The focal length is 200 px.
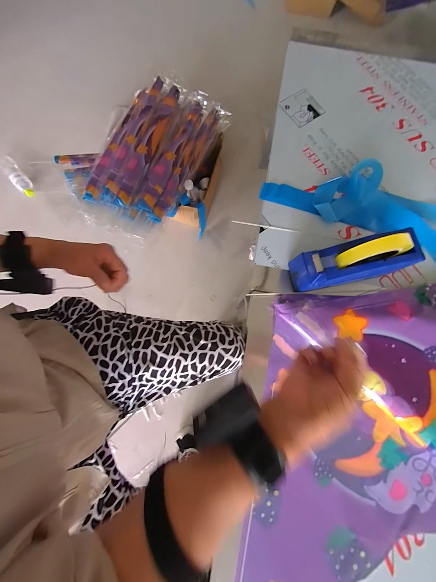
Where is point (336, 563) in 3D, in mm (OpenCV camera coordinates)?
(202, 462, 343)

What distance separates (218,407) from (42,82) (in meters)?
1.88

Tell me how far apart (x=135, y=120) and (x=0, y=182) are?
2.577ft

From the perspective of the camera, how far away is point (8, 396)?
175 mm

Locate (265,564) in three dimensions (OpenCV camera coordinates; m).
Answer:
(0.083, 0.471, 0.348)

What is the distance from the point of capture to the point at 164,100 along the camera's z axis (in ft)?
2.31

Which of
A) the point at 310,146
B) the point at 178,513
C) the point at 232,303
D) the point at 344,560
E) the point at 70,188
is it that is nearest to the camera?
the point at 178,513

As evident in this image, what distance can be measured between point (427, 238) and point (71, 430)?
2.518 ft

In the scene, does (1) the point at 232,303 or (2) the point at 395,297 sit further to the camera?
(1) the point at 232,303

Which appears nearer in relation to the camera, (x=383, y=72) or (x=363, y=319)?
(x=363, y=319)

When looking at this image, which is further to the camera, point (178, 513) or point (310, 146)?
point (310, 146)

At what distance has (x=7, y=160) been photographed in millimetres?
944

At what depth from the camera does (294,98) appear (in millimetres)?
532

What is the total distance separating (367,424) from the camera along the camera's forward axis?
1.274 ft

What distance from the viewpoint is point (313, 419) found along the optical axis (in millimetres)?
193

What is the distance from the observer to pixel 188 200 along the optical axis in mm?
787

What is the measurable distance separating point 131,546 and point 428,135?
918 mm

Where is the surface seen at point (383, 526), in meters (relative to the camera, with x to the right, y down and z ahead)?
(0.288, 0.408, 0.351)

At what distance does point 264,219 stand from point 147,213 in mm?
389

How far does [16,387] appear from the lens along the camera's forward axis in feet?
0.61

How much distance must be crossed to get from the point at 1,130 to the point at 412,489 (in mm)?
1977

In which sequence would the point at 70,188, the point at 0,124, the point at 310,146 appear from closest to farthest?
the point at 310,146 < the point at 70,188 < the point at 0,124

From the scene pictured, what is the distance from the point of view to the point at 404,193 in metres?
0.48
